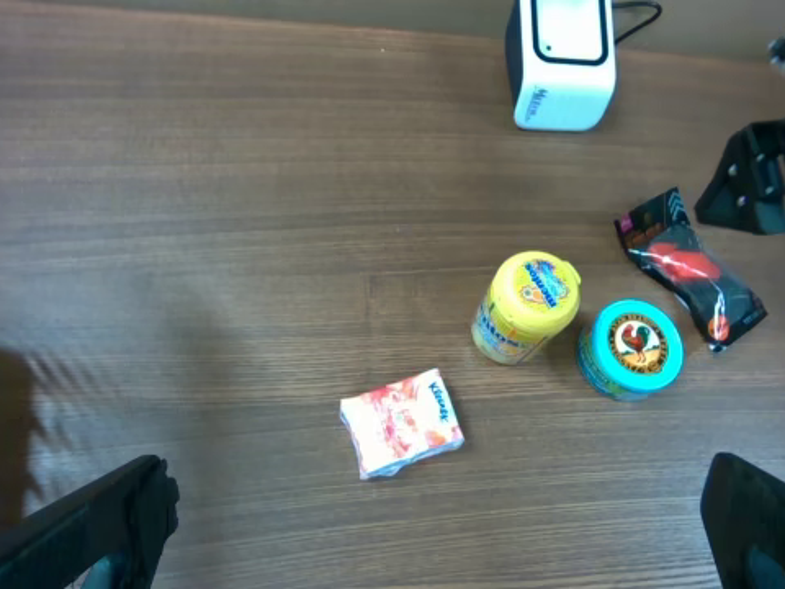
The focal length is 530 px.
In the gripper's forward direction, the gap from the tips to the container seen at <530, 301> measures 23 centimeters.
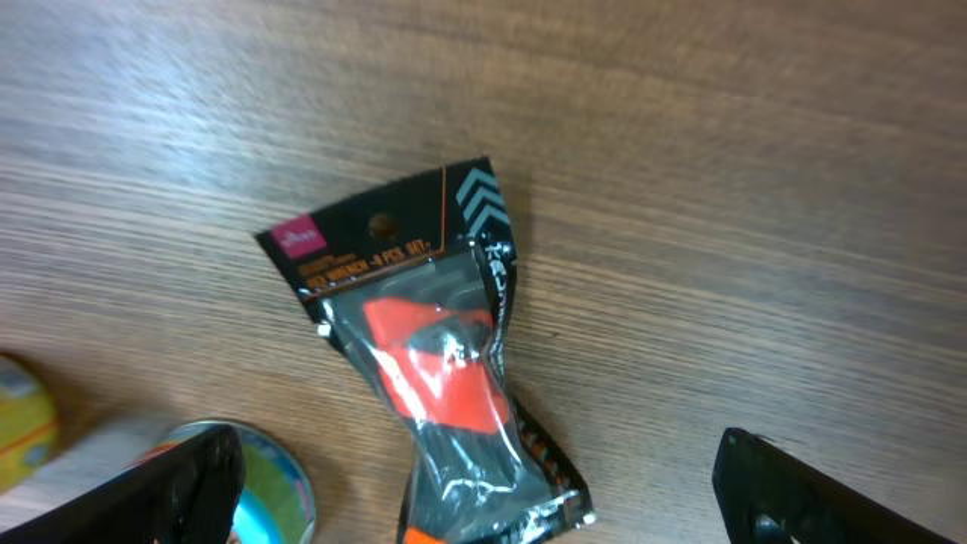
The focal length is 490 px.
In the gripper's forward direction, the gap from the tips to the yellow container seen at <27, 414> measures 7 centimeters.
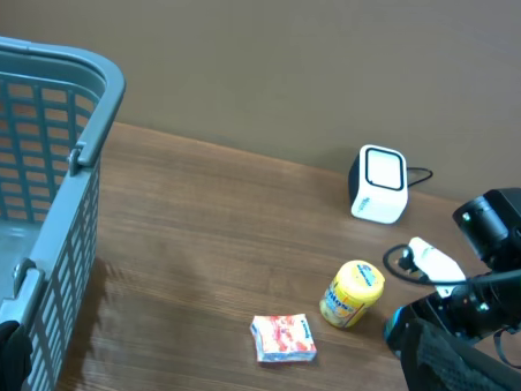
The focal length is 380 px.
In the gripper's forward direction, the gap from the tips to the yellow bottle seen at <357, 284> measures 31 centimeters.
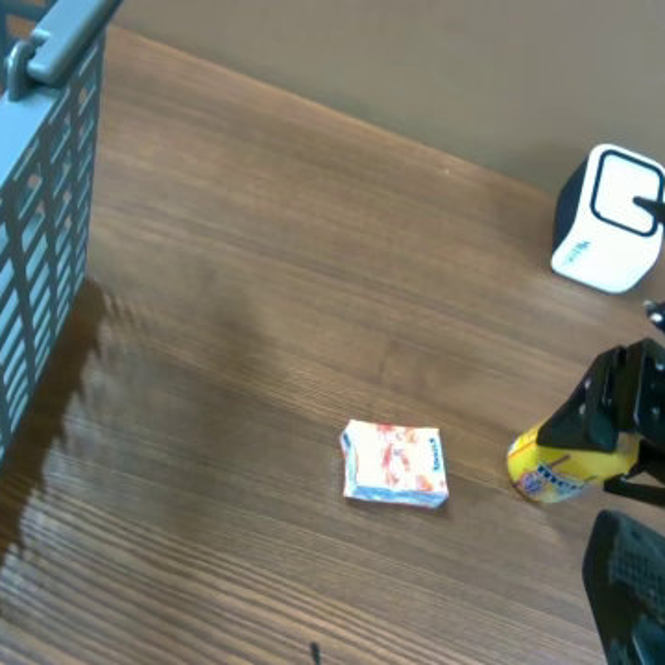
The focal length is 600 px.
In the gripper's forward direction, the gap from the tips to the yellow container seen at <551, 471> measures 26 centimeters.
